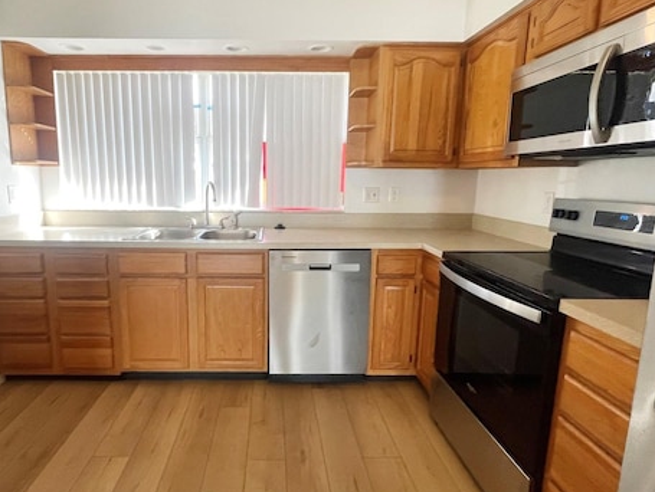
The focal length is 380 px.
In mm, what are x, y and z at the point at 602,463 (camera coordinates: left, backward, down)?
(-771, -1236, 623)

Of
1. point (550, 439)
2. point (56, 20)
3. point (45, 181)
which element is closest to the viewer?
point (550, 439)

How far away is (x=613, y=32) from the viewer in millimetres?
1429

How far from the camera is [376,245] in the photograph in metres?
2.43

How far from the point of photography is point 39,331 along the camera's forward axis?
225cm

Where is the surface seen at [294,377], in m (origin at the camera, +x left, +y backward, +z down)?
(0.24, -2.56, 0.87)

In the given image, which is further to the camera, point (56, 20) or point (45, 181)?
point (45, 181)

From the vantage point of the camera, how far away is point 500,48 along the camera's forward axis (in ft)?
7.24

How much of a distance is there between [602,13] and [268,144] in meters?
1.97

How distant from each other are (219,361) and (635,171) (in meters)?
2.37

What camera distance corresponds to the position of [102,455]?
5.83 feet

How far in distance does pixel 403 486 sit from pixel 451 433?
386 mm

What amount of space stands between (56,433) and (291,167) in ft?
7.35

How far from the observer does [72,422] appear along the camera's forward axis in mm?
1978

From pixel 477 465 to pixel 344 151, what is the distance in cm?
210

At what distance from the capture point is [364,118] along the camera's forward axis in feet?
9.43

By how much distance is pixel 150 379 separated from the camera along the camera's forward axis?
2459mm

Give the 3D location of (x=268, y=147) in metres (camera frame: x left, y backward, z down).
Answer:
(0.47, -2.87, -0.76)

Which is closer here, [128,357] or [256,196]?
[128,357]

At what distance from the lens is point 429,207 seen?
10.0ft

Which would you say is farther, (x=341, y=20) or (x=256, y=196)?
(x=256, y=196)

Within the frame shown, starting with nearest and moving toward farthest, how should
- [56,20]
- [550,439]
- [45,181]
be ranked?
[550,439]
[56,20]
[45,181]

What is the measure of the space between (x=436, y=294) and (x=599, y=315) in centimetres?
111
